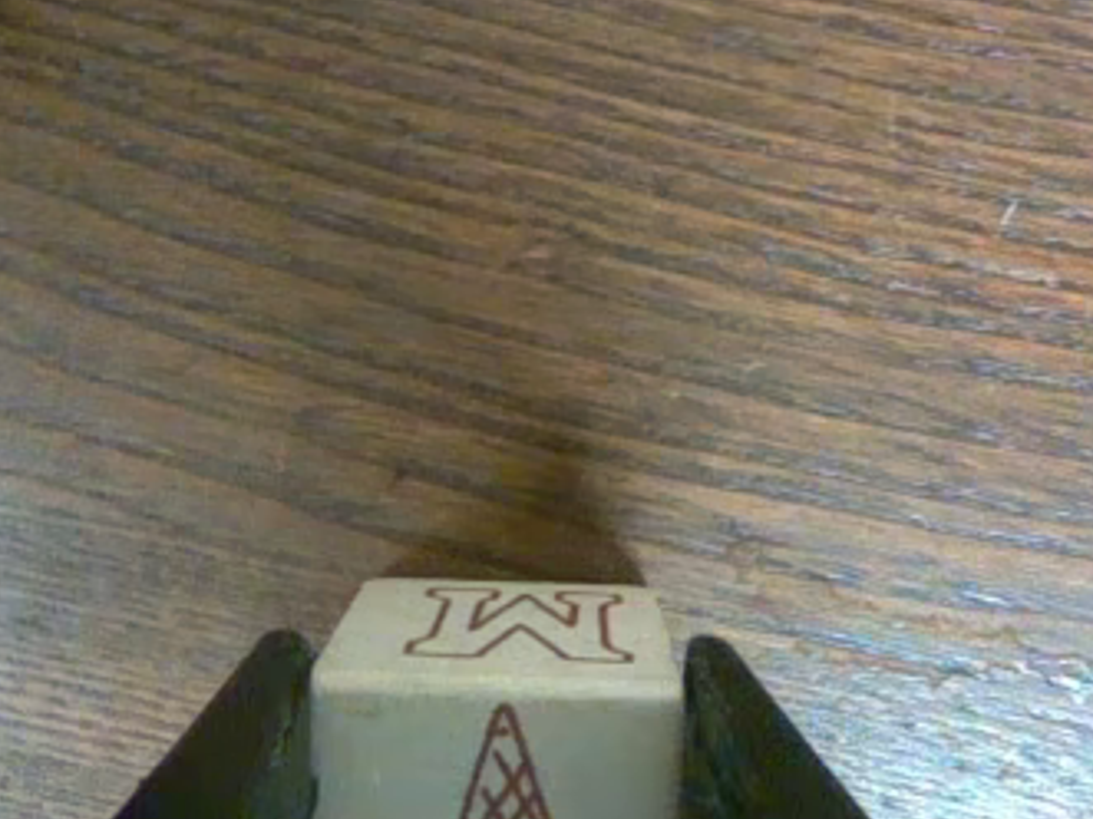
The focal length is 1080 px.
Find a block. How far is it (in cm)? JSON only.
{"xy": [496, 695], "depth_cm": 8.1}
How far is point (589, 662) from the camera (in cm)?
8.6
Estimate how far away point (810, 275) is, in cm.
11.4
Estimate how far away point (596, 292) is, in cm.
11.5
